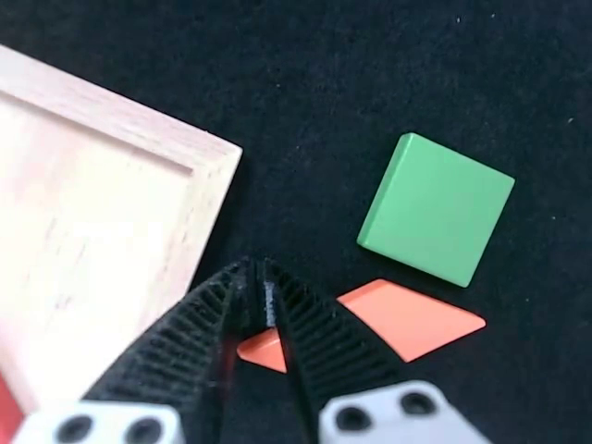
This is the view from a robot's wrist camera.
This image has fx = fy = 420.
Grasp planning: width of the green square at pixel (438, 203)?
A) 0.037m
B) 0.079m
A)

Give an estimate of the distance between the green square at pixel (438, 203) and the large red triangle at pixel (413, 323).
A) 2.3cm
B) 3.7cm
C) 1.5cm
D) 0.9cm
B)

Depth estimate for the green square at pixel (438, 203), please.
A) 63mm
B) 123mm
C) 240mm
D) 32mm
B)

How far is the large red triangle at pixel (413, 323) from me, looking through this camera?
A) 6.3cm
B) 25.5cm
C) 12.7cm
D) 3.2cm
C)

